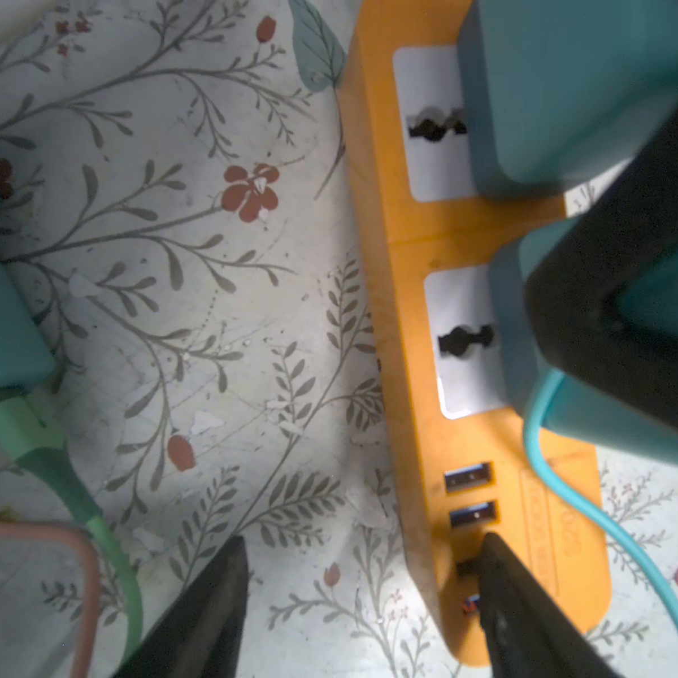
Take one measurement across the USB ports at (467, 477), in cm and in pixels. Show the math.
True span ≈ 1.3 cm
Edges: (445, 484), (493, 471)
Span in the image = √((493 − 445)² + (484 − 471)²) = 50 px
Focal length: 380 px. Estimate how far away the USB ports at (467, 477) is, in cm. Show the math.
Distance from the camera = focal length × true span / span in the image = 380 × 1.3 / 50 = 9.9 cm
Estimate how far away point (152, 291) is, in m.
0.116
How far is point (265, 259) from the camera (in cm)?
12.0
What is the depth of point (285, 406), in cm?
12.1
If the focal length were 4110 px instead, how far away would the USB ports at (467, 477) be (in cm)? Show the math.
Distance from the camera = focal length × true span / span in the image = 4110 × 1.3 / 50 = 106.9 cm
